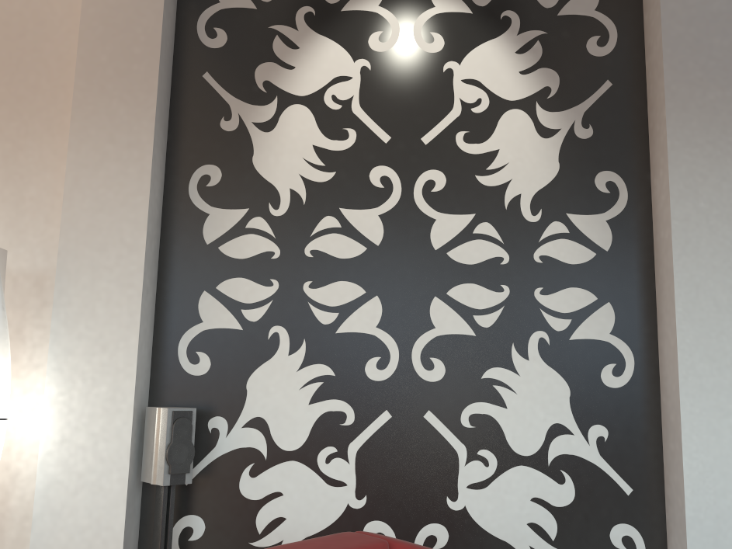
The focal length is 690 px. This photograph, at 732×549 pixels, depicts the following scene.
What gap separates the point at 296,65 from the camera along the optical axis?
351cm

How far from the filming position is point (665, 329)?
318cm

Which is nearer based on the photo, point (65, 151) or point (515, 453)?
point (515, 453)

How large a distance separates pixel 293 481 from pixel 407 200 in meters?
1.44

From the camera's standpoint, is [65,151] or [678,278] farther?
[65,151]

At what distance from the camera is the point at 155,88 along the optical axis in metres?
3.28

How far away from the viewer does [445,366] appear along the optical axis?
3.25m

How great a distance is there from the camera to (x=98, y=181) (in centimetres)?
320

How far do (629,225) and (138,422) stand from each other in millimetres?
2492

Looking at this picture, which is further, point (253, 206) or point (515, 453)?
point (253, 206)

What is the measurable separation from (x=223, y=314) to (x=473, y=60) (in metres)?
1.78

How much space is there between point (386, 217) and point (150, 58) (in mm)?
1360

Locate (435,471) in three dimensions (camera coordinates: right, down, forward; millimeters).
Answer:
(322, 909, 3163)

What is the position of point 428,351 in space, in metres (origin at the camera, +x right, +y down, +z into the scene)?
(0.29, 0.36, 3.26)

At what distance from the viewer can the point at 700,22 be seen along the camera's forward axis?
3.32 m

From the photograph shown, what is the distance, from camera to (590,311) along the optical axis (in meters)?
3.29

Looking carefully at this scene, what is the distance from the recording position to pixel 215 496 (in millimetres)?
3148

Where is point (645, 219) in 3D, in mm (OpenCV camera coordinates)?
(1363, -269, 3365)

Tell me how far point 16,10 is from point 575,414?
3453mm

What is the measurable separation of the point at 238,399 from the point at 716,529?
2.17 metres

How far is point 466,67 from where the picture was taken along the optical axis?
350 cm
